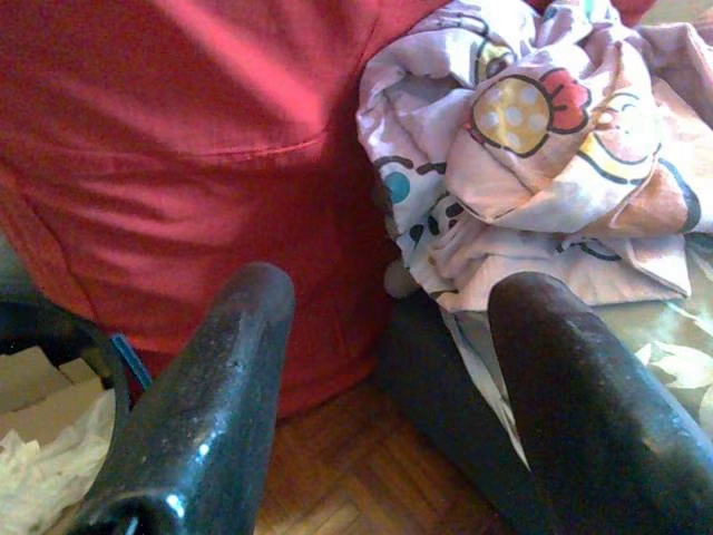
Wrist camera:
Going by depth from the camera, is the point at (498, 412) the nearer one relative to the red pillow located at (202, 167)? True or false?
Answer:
false
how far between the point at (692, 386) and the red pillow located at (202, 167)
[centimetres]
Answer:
roughly 38.8 centimetres
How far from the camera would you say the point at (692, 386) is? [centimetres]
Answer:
roughly 31.4 centimetres
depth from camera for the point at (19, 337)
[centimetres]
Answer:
roughly 45.9 centimetres
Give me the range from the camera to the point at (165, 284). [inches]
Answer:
roughly 15.4 inches
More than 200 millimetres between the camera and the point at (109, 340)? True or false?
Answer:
true
